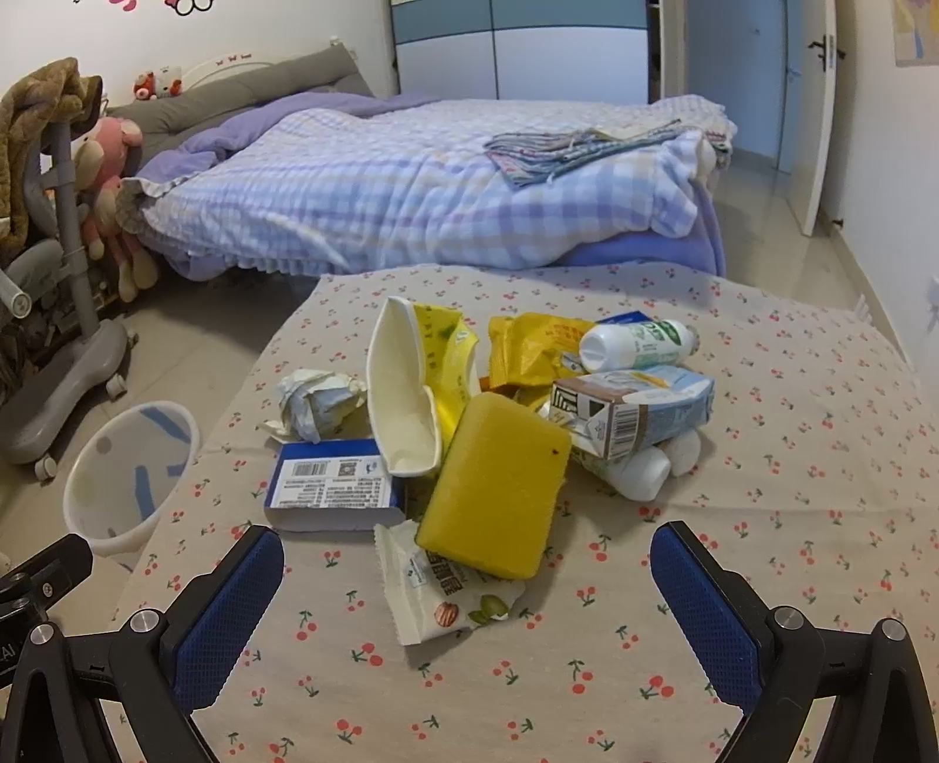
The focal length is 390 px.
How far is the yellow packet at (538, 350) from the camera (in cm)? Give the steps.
Actual size ≈ 7.0 cm
Edge pixels: (491, 351), (578, 350)
Apparent size = √((578 − 491)² + (351 − 350)²) = 87 px
Depth = focal length × actual size / apparent size = 390 × 7.0 / 87 = 31.4 cm
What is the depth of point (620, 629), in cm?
18.4
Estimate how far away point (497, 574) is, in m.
0.199
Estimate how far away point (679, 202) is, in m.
0.345
